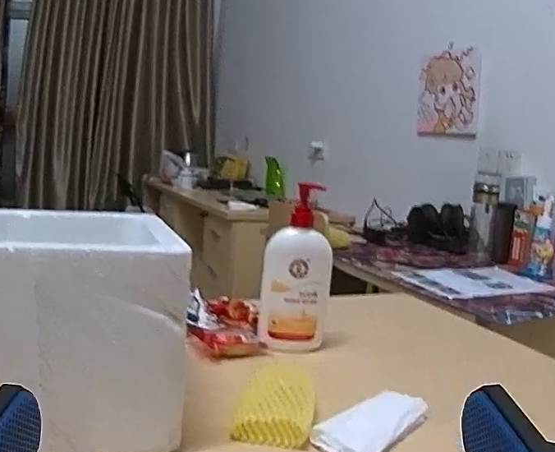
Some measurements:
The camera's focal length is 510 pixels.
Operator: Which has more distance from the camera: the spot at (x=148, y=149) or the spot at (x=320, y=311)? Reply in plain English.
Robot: It's the spot at (x=148, y=149).
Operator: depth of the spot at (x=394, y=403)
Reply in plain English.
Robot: About 0.44 m.
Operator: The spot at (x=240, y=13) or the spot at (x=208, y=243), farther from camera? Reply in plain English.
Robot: The spot at (x=240, y=13) lies farther out.
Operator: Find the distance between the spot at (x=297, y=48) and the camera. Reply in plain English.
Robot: I'd estimate 2.70 m.
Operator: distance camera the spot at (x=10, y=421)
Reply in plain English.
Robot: The camera is 0.09 m from the spot at (x=10, y=421).
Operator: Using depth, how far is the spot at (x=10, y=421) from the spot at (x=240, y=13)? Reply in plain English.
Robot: They're about 3.77 m apart.
